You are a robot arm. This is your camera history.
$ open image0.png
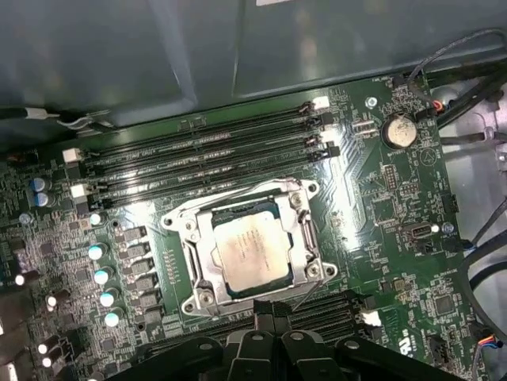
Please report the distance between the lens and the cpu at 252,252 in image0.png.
19.8cm
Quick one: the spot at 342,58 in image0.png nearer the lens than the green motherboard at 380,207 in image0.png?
yes
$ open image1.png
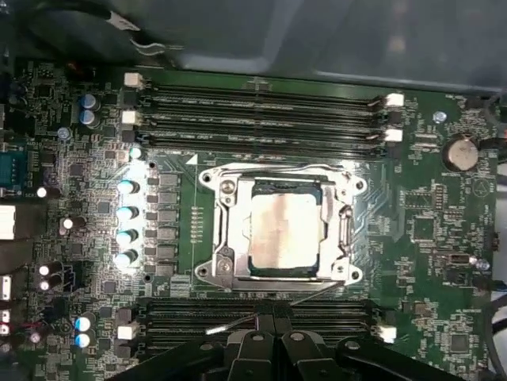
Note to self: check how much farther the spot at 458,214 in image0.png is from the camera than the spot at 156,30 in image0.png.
12.9cm
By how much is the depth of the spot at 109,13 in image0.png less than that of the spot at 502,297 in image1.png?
9.5cm
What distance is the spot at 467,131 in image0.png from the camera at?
23.9cm
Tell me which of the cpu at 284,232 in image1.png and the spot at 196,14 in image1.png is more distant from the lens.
the cpu at 284,232 in image1.png
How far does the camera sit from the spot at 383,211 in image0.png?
21.5cm
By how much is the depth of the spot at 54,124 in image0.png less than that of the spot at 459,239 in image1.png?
3.7cm
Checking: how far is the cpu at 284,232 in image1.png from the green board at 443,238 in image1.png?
11.0cm
